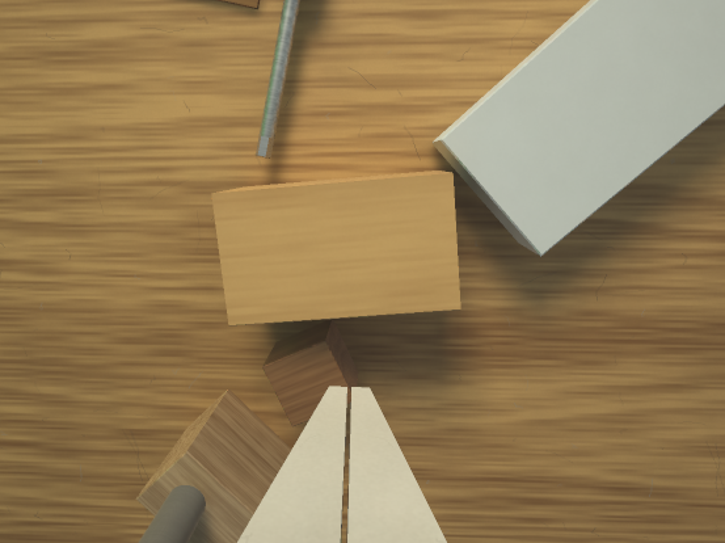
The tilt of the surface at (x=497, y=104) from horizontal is 0°.
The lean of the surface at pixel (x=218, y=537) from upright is 90°.
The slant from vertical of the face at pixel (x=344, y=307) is 90°.
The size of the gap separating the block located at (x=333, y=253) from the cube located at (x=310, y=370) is 1.6 cm.
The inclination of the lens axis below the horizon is 77°.
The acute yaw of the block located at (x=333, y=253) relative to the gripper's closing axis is 7°.
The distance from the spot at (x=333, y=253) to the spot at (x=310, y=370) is 6.5 cm.
